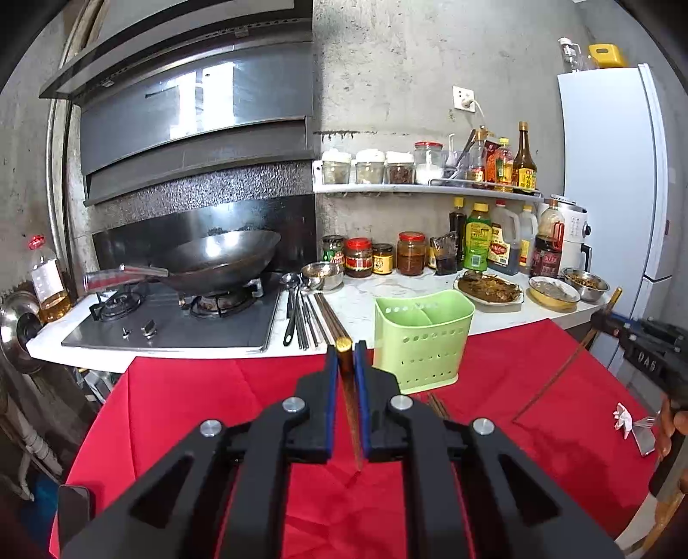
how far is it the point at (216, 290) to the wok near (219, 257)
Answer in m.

0.222

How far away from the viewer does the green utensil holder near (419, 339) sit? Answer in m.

0.341

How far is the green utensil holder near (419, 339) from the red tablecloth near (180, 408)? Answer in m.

0.386

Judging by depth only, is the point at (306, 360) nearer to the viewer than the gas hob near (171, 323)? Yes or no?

yes

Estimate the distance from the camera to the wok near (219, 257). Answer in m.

0.734

